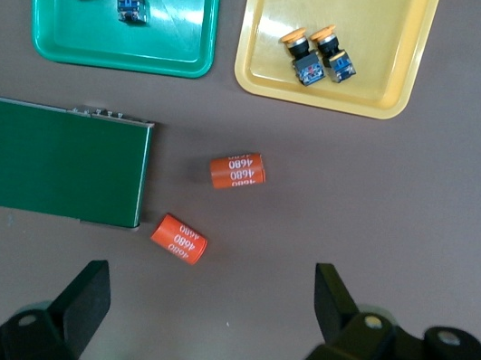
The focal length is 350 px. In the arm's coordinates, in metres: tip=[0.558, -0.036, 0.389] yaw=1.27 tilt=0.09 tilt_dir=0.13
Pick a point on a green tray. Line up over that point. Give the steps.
Green tray: at (174, 25)
Going straight down, the gripper lands at: (220, 134)
Offset right in the picture ≈ -0.062 m
Offset up in the picture ≈ 0.163 m
Picture right, in the arm's axes = (cos(yaw), sin(yaw)) = (cos(1.27), sin(1.27)) = (0.296, 0.955)
Picture up, in the arm's axes = (-sin(yaw), cos(yaw)) = (-0.955, 0.296)
Move = offset right × picture right + offset up × picture up = -0.062 × (0.296, 0.955) + 0.163 × (-0.955, 0.296) = (-0.174, -0.011) m
New position = tip + move = (0.558, -0.036) + (-0.174, -0.011) = (0.384, -0.047) m
Length of the move = √((-0.174)² + (-0.011)²) = 0.174 m
Lined up before the move (within 0.02 m)? 0.174 ≥ 0.02, so no
